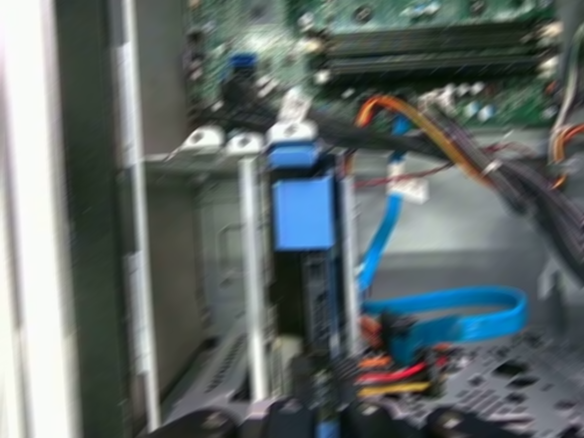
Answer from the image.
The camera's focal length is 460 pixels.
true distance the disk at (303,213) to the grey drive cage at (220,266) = 17.5 centimeters.
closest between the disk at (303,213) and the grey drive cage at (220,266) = The disk.
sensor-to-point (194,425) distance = 10.6 centimeters.
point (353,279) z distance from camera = 18.8 centimeters.
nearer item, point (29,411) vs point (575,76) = Point (575,76).
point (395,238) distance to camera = 33.1 centimeters.
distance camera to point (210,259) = 33.7 centimeters.
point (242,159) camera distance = 17.8 centimeters.
